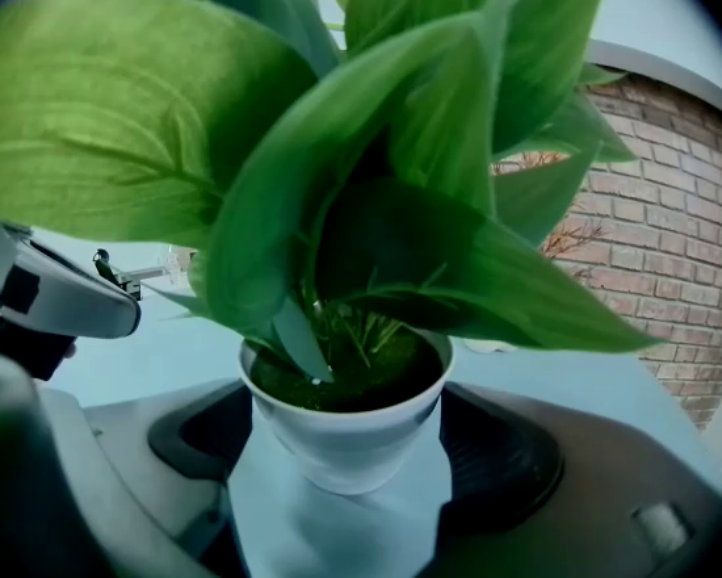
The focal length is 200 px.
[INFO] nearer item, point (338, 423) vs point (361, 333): point (338, 423)
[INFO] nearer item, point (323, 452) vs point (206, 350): point (323, 452)
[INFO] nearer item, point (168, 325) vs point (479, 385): point (479, 385)
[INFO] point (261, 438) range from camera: 11.7 cm
